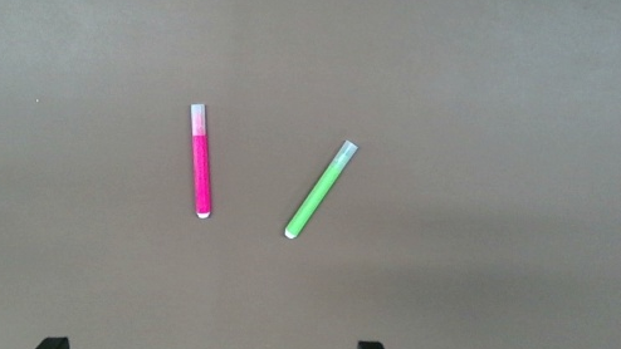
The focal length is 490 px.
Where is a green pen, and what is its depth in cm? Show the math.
Pixel: (332, 171)
Opposite edges: (288, 236), (352, 143)
Size in pixels = sqrt((352 - 288)^2 + (236 - 143)^2) = 113 px
Actual size ≈ 13.2 cm
Depth = focal length * actual size / size in pixels = 490 * 13.2 / 113 = 57.2 cm
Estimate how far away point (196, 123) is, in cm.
55.9
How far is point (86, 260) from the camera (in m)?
0.60
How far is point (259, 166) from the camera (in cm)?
57.1
